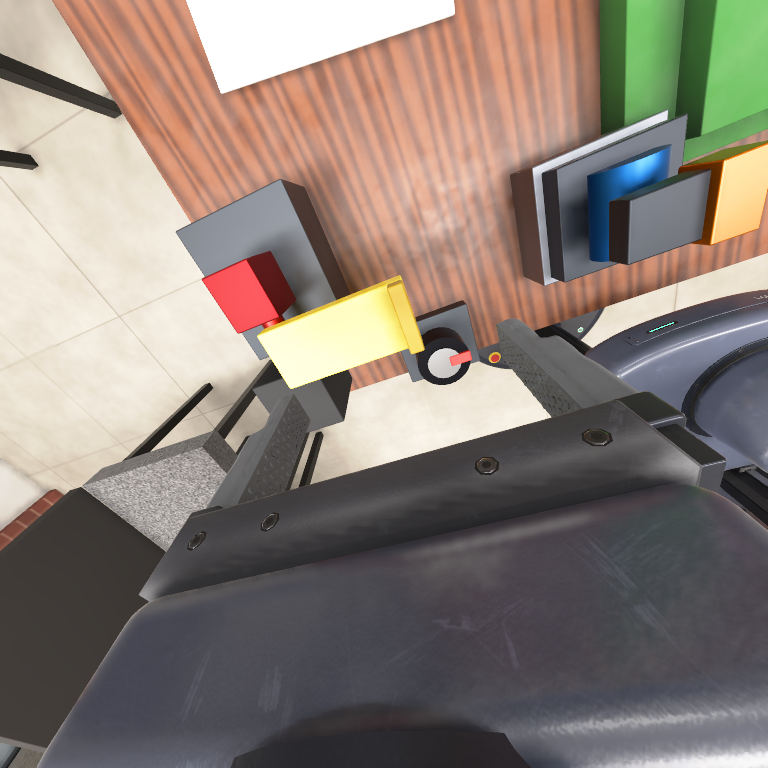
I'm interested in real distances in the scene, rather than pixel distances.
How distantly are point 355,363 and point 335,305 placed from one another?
0.065 metres

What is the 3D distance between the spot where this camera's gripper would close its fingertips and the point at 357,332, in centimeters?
15.6

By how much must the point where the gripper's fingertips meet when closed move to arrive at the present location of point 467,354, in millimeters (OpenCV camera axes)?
(132, -44, 325)

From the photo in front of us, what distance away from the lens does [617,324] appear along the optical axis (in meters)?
1.367

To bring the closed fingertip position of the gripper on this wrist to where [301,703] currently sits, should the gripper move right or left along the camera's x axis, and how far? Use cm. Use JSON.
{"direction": "left", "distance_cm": 1.6}

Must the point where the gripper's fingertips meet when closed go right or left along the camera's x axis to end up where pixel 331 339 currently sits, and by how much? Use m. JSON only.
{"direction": "left", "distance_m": 0.060}

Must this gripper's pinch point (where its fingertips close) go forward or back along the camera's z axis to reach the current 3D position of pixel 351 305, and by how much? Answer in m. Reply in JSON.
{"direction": "forward", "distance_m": 0.131}

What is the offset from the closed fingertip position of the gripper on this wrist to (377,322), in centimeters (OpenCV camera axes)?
(-1.2, -5.8, 13.9)

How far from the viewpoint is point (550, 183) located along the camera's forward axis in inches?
14.45

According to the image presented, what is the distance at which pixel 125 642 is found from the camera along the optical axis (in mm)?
55

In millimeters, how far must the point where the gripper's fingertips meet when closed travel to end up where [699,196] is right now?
340

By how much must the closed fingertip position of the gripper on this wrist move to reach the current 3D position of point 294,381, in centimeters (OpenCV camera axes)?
(-10.7, 0.1, 17.4)

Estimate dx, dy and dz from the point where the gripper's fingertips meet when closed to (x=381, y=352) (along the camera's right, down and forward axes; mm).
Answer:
(-8, -29, 156)

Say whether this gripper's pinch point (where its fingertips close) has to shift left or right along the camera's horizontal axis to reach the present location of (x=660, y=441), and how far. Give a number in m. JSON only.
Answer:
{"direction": "right", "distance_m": 0.042}

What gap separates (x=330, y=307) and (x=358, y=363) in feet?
0.217

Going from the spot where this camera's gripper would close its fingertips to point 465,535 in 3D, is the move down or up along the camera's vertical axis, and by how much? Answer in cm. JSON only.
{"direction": "down", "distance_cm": 2.9}

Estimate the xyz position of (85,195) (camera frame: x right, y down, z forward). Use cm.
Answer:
(-114.7, -72.5, 112.2)

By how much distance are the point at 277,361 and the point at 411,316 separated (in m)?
0.153

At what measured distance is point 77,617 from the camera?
0.847 m

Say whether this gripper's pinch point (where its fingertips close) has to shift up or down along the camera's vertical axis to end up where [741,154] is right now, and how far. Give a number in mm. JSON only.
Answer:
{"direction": "up", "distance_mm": 184}
